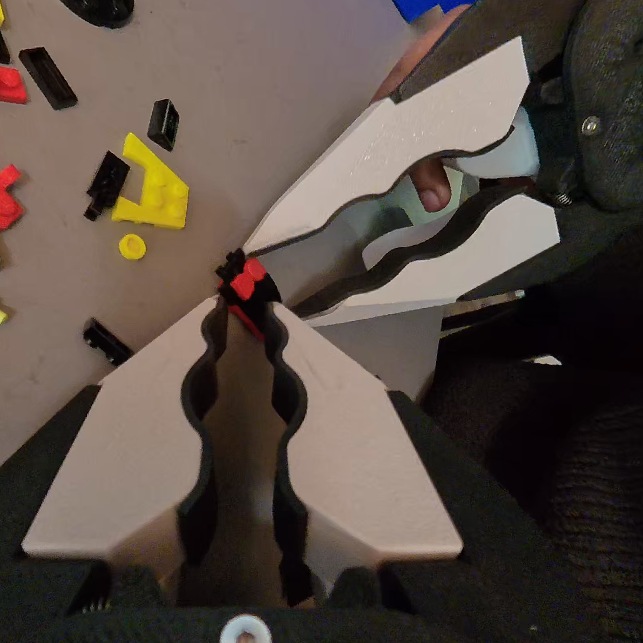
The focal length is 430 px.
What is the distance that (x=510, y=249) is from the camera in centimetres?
16.9

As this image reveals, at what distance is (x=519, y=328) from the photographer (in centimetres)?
39.6

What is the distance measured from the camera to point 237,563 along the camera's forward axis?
5.35 inches

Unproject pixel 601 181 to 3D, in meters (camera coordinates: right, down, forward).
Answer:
(0.090, -0.045, 0.166)

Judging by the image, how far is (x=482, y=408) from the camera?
253mm

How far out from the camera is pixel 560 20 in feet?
0.485

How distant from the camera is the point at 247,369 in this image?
15.9 centimetres

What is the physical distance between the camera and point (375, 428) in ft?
0.285

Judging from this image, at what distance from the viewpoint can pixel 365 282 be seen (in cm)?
16.2

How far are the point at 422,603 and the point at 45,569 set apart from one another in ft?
0.171

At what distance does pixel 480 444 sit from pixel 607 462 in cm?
5.1

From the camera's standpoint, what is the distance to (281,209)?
0.148 metres

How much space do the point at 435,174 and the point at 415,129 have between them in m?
0.067

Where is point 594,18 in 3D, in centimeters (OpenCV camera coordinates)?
(7.6, -8.6, 14.6)

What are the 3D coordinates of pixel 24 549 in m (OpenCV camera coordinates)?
(-0.044, 0.034, 0.055)
